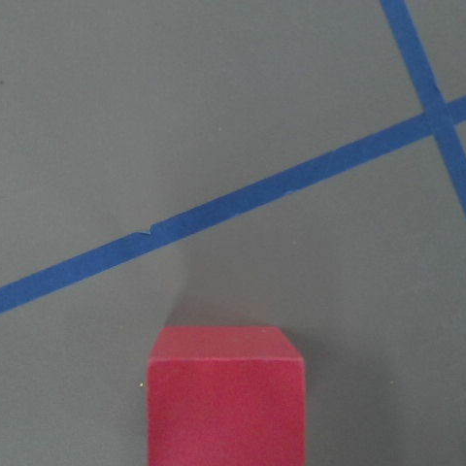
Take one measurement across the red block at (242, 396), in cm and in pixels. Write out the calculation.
Actual size ~ 4.8 cm
Opposite edges: (148, 396), (304, 396)
Size in the image = 304 - 148 = 156 px
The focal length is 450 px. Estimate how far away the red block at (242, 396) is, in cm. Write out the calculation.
Depth = focal length * actual size / size in the image = 450 * 4.8 / 156 = 13.8 cm
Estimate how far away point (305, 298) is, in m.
0.190
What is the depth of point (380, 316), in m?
0.192
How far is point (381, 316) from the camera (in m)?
0.192
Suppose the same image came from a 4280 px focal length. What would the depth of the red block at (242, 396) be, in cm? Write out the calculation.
Depth = focal length * actual size / size in the image = 4280 * 4.8 / 156 = 131.7 cm
